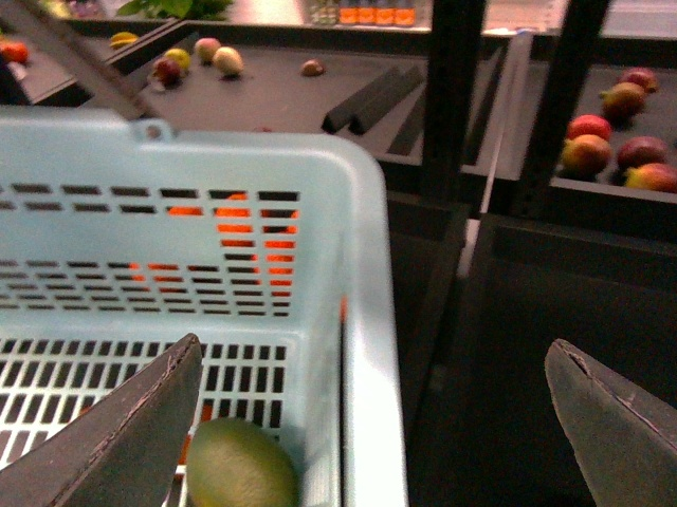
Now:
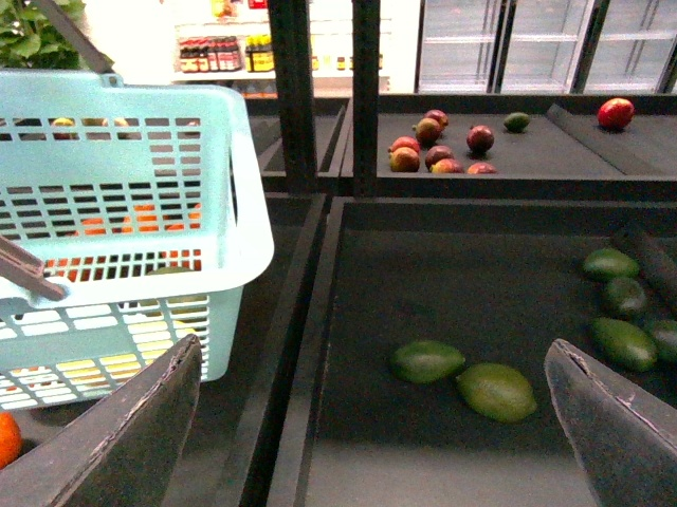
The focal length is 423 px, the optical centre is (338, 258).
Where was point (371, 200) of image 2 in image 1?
[535, 226]
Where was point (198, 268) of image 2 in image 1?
[278, 384]
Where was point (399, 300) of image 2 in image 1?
hidden
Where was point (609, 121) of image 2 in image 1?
out of view
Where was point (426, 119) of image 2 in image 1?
[625, 85]
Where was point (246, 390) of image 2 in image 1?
out of view
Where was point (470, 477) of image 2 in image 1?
out of view
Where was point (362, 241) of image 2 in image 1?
[511, 282]
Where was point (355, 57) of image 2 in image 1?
[563, 15]
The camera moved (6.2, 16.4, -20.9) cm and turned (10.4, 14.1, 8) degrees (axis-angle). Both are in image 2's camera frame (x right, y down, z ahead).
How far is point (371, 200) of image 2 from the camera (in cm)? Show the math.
Same point in image 1: (535, 226)
Lens distortion: small
Corrected for the turn = (535, 226) rotated by (-10.4, -14.1, -8) degrees = (418, 285)
Parallax in y = 285 - 200 = 85 px
Pixels from centre = 285 - 258 = 27 px
Depth = (focal length * move down - pixels from centre * move ahead) / parallax = (423 * 16.4 - 27 * (-20.9)) / 85 = (6937.2 - (-564.3)) / 85 = 7501.5 / 85 = 88.3 cm
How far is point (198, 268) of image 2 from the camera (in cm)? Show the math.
Same point in image 1: (278, 384)
Lens distortion: small
Corrected for the turn = (278, 384) rotated by (-10.4, -14.1, -8) degrees = (183, 502)
Parallax in y = 502 - 268 = 234 px
Pixels from centre = 502 - 258 = 244 px
Depth = (focal length * move down - pixels from centre * move ahead) / parallax = (423 * 16.4 - 244 * (-20.9)) / 234 = (6937.2 - (-5099.6)) / 234 = 12036.8 / 234 = 51.4 cm
